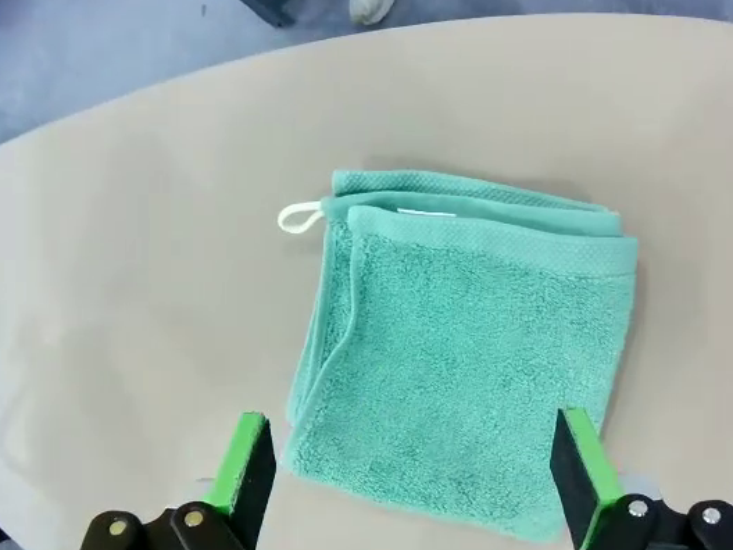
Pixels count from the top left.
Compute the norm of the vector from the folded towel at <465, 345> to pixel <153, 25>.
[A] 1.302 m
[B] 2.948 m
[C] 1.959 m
[C]

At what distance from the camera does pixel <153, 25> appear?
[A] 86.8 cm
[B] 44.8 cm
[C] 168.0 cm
[C]

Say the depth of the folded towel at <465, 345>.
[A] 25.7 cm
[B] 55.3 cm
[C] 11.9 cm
[A]

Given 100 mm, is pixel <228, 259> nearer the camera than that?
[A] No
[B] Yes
[A]

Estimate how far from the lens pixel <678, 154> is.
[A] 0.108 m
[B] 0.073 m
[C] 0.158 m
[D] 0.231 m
[D]

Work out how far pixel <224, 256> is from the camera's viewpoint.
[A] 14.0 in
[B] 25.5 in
[A]

